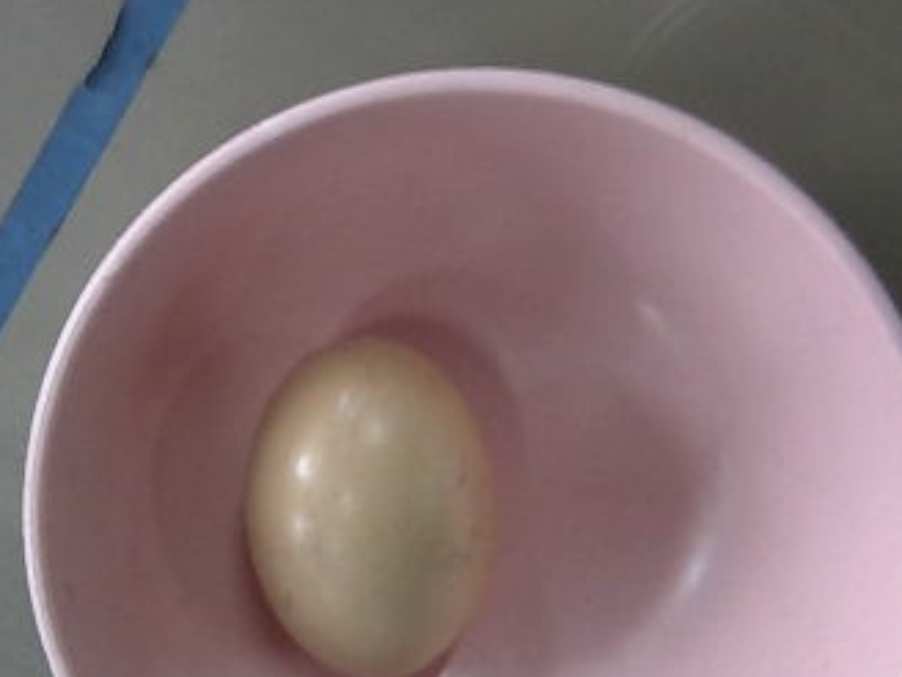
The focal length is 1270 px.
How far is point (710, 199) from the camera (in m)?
0.184
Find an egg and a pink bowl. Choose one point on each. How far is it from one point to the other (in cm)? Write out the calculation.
Egg: pixel (369, 510), depth ≈ 20.8 cm
Pink bowl: pixel (686, 367), depth ≈ 22.1 cm
Difference across the image ≈ 5.9 cm
Depth difference = 22.1 - 20.8 = 1.3 cm
Distance = sqrt(difference across the image^2 + depth difference^2) = sqrt(5.9^2 + 1.3^2) = 6.0 cm
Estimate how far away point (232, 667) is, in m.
0.220
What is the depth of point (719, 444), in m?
0.221
